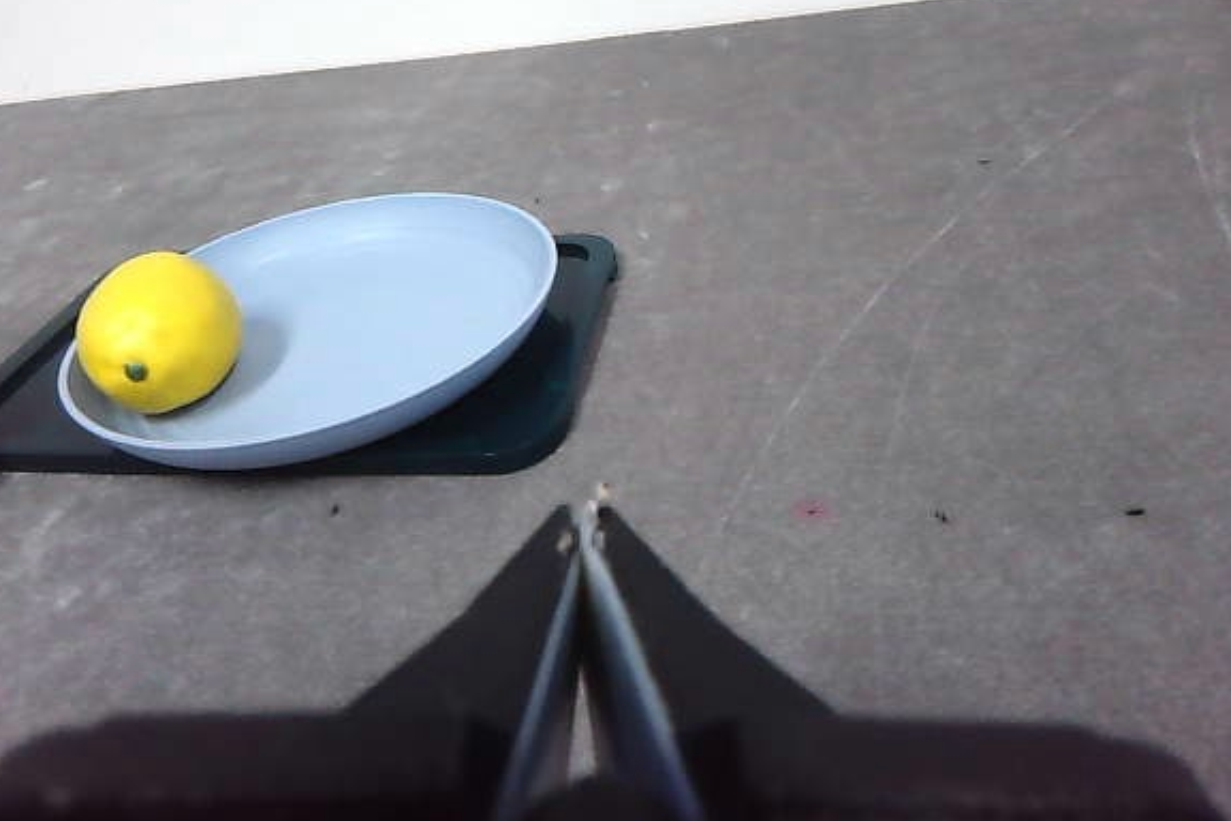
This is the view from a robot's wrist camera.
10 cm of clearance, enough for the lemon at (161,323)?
Yes
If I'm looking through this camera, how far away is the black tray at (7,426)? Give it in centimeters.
40.1 cm
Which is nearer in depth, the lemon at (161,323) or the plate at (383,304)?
The lemon
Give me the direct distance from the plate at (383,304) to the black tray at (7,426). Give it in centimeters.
16.1 cm
